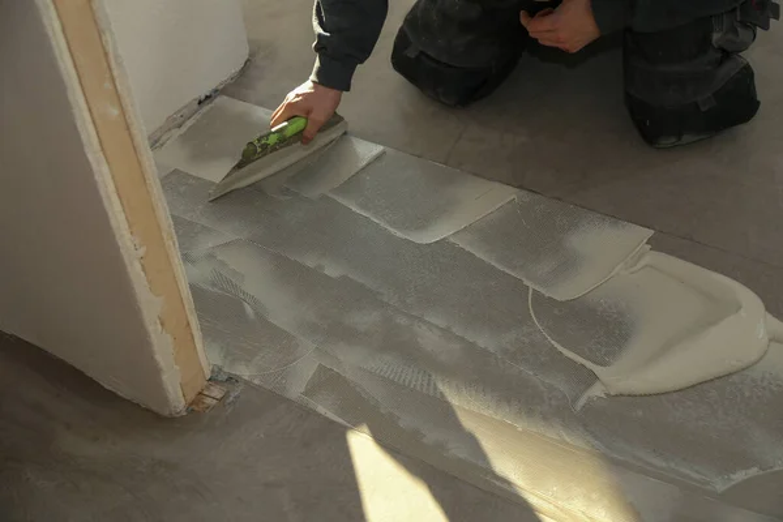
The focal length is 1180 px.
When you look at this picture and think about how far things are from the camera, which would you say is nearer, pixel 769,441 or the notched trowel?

pixel 769,441

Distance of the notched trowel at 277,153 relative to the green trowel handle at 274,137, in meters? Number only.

0.03

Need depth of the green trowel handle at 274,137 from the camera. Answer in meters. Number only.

1.90

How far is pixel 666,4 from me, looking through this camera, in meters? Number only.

1.87

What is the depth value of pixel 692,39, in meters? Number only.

1.93

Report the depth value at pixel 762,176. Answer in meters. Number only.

1.94

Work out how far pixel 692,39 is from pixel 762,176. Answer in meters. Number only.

0.25

